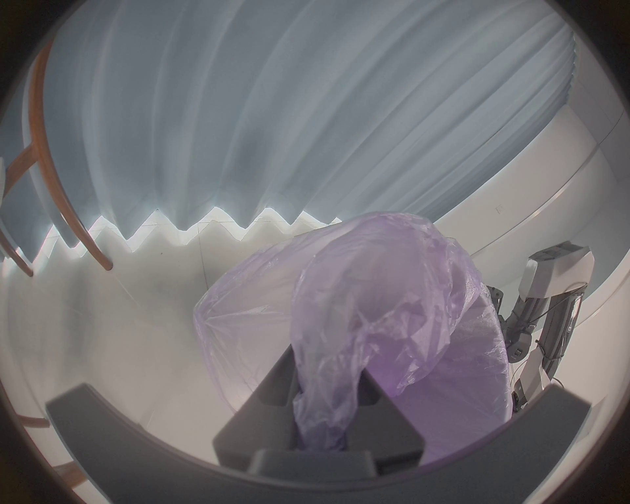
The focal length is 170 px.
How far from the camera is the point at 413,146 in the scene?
1.809 feet

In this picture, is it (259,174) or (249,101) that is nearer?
(249,101)

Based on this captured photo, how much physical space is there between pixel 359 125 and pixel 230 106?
375 mm

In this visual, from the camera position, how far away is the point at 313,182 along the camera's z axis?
2.080 feet

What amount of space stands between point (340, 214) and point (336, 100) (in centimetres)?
55.7

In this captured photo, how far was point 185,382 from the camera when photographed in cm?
29.7

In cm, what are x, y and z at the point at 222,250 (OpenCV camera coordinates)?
(-32.2, -0.8, 54.8)

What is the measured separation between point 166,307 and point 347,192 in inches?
31.51

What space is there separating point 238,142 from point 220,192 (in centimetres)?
17.6

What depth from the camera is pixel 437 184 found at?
908 mm

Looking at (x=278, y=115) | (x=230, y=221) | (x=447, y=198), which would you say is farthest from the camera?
(x=447, y=198)

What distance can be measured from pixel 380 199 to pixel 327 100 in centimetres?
60.2

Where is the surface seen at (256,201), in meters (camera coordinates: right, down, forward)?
(-0.199, -0.175, 0.551)

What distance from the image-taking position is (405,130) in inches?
19.39

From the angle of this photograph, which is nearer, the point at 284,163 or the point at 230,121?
the point at 230,121

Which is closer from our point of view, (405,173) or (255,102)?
(255,102)

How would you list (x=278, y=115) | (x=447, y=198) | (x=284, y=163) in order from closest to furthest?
(x=278, y=115), (x=284, y=163), (x=447, y=198)

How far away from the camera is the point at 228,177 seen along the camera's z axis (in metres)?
0.44

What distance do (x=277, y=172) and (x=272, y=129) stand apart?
0.13 m

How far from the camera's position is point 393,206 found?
3.134ft

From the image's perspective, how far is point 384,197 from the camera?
2.684 ft

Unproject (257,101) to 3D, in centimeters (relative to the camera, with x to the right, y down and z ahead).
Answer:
(-12.8, -33.5, 28.6)

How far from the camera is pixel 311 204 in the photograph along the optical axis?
788 mm
